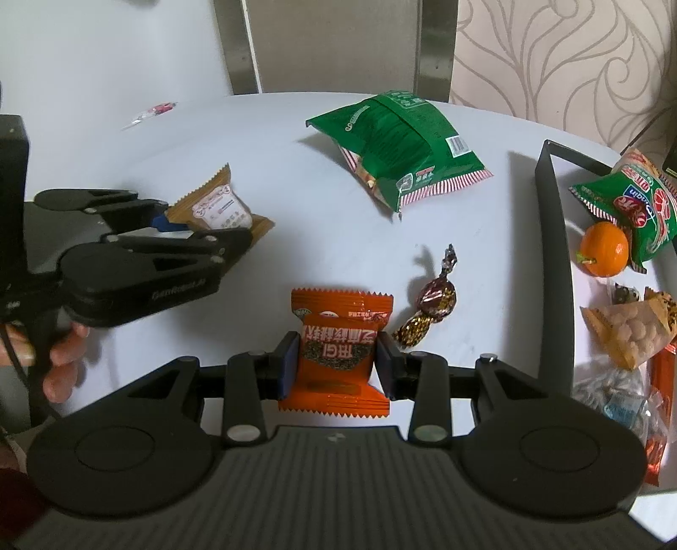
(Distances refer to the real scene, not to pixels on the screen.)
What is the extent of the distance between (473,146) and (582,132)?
352mm

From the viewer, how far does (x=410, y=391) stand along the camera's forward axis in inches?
3.82

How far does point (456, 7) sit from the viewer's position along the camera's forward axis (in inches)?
11.84

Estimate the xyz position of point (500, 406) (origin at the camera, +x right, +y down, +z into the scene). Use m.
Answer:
(0.038, 0.033, 0.062)

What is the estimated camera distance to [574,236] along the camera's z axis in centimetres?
21.8

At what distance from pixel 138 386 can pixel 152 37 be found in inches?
28.11

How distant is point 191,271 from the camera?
0.463 feet

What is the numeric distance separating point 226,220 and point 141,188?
0.173 meters

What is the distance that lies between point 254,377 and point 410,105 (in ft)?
0.782

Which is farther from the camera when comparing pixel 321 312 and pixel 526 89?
pixel 526 89

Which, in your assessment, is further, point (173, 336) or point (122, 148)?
point (122, 148)

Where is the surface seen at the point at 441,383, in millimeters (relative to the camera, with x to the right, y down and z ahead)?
(28, 31, 77)

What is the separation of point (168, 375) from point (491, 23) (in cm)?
57.0

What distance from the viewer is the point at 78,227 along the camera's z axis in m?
0.128

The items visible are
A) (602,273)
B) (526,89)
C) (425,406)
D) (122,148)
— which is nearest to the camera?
(425,406)

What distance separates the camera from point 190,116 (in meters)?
0.397

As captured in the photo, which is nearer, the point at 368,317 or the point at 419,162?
the point at 368,317

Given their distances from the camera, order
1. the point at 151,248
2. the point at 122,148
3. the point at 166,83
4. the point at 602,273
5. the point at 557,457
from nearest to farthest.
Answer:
the point at 557,457, the point at 151,248, the point at 602,273, the point at 122,148, the point at 166,83

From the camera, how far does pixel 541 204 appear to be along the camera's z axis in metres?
0.236

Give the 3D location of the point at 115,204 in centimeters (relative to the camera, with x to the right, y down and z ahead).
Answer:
(-14.5, -4.1, 16.6)

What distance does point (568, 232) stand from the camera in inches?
8.69

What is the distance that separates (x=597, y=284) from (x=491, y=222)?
4.19 inches

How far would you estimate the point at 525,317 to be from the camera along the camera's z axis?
0.183m
